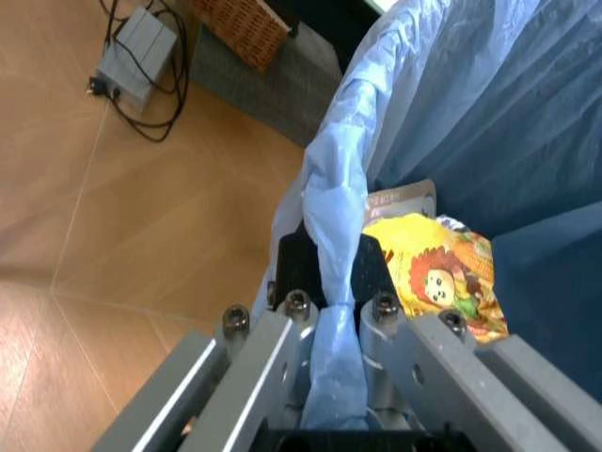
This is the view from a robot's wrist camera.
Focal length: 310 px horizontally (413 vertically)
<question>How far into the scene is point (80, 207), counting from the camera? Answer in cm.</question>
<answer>74.2 cm</answer>
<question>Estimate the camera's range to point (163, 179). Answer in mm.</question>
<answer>877 mm</answer>
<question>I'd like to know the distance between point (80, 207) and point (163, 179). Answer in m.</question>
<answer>0.209 m</answer>
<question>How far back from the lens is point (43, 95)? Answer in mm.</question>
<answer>774 mm</answer>
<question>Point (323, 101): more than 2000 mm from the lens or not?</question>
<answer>Nope</answer>
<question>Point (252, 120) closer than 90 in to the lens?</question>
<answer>Yep</answer>
